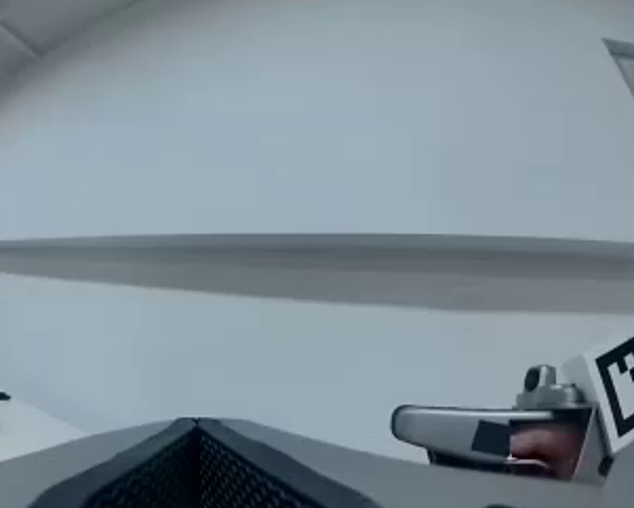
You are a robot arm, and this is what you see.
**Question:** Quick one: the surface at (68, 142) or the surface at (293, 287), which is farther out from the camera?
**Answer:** The more distant is the surface at (68, 142).

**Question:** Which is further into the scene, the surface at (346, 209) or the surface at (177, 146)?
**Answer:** The surface at (177, 146) is further away.

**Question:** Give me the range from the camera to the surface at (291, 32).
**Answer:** Its depth is about 113.5 cm.

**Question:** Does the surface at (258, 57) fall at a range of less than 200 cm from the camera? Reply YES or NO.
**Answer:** YES

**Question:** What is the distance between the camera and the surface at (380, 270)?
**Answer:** 99.2 cm from the camera.

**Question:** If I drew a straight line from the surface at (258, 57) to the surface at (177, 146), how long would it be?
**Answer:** It's about 47.1 cm.

